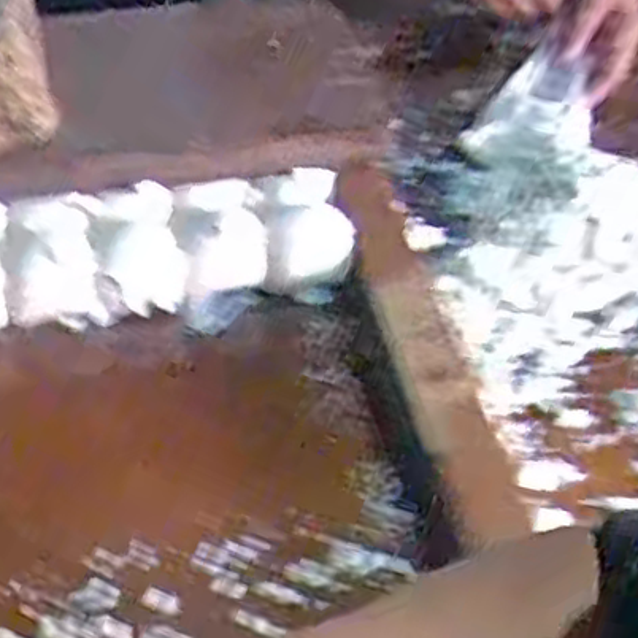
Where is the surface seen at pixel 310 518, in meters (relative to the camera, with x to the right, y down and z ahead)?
(-0.005, 0.107, 0.543)

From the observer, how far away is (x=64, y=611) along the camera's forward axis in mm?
494

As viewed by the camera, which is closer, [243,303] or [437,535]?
[437,535]

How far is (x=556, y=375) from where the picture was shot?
63.2cm

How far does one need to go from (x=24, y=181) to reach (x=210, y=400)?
20.4 cm

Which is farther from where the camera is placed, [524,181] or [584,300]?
[524,181]

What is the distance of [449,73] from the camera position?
2.797 ft

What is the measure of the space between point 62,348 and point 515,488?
0.952 ft

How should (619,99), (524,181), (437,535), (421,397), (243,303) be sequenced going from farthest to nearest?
(619,99) > (524,181) > (243,303) > (421,397) > (437,535)

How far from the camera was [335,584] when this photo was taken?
1.679 feet

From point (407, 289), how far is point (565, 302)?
0.349 feet

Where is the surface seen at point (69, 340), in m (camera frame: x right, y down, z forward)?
(-0.159, 0.014, 0.643)

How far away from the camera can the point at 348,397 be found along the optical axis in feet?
1.959

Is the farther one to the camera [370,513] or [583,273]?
[583,273]

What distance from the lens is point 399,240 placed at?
0.691 m

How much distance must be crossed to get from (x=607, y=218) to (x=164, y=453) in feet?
1.148

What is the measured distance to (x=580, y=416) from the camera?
602 mm

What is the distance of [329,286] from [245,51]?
0.250 metres

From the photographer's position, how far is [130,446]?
592 millimetres

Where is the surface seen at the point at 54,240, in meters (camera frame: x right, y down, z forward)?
(-0.170, -0.051, 0.652)

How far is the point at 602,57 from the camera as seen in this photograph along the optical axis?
2.881ft

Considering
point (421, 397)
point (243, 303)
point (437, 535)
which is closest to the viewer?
point (437, 535)

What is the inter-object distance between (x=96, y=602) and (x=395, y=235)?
32.0 centimetres
